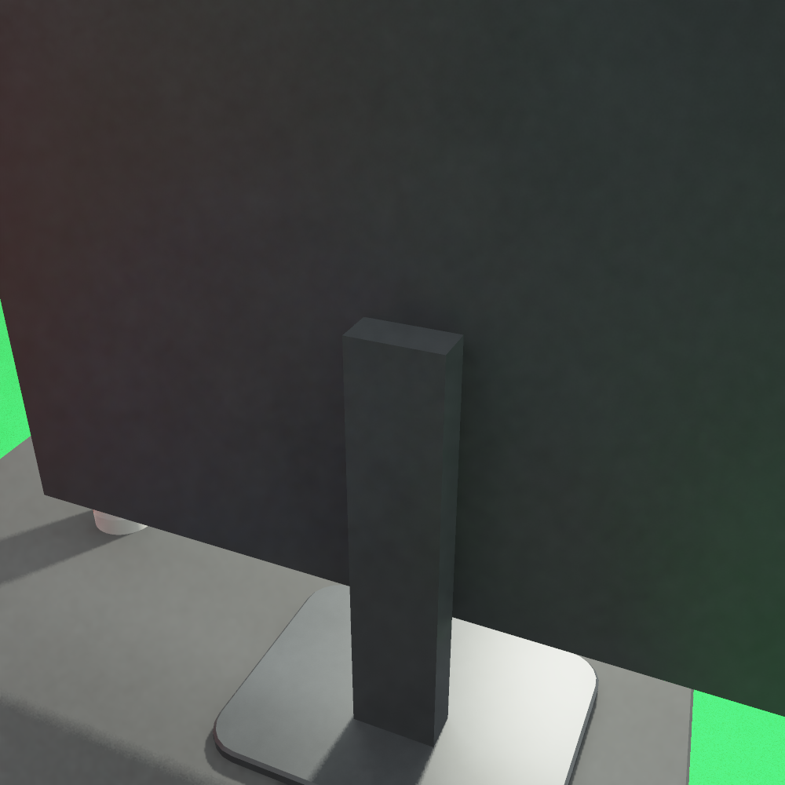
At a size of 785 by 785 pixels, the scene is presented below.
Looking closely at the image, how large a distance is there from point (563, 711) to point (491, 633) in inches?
3.18

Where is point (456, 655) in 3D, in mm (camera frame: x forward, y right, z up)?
(624, 44, -183)

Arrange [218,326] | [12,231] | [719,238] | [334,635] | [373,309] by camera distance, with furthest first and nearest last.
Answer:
[334,635], [12,231], [218,326], [373,309], [719,238]

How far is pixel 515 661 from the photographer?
0.62 meters

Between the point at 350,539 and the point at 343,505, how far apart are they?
32 mm

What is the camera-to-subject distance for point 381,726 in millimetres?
568

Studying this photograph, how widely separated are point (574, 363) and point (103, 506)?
1.185ft

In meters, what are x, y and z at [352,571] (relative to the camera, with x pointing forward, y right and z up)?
(0.517, -0.023, -0.103)

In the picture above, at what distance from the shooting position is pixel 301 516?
1.811ft

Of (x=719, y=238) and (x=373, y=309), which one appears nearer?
(x=719, y=238)

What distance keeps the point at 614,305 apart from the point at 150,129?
0.26 metres

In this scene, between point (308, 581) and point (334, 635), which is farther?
point (308, 581)

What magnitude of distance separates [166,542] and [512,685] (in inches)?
12.43

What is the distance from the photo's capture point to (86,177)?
503 millimetres

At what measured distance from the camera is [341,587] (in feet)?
2.25

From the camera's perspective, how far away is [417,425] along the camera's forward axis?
452 millimetres

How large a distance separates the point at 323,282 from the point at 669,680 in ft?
0.94

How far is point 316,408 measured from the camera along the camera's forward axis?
1.670ft

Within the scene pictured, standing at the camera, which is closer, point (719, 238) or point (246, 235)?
point (719, 238)

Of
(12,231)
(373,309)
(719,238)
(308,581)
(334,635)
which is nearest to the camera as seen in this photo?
(719,238)

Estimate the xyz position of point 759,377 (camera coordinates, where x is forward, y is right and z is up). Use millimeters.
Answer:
(397, 162, 6)

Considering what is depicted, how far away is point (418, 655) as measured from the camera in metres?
0.53

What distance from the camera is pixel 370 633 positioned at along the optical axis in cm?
53.4
